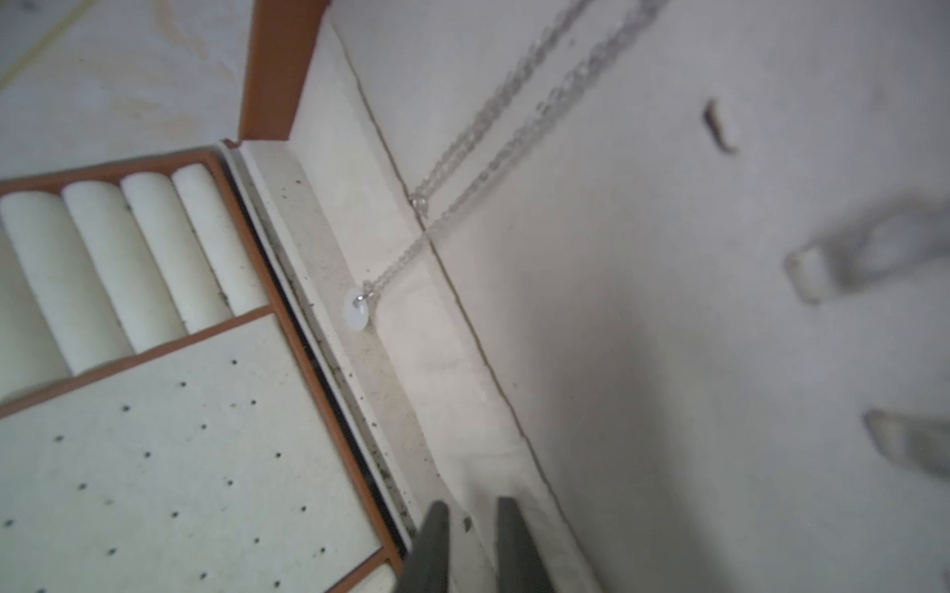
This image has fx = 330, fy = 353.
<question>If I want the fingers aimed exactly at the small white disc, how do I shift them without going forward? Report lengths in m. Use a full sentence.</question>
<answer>In its own frame, the gripper should go toward the small white disc by 0.046 m left and 0.031 m up.</answer>
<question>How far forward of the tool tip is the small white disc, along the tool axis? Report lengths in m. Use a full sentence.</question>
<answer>The forward offset of the small white disc from the gripper's fingertips along the approach axis is 0.054 m.</answer>
